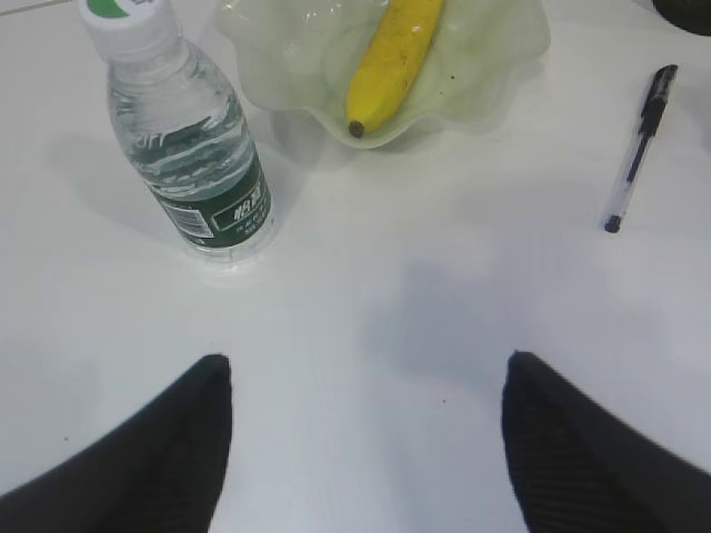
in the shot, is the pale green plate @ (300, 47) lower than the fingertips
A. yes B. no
B
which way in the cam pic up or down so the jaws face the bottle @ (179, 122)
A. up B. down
A
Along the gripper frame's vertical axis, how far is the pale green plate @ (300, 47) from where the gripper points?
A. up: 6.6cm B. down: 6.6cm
A
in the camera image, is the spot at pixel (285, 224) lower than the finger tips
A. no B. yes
A
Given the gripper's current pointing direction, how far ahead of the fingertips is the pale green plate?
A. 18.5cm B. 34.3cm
B
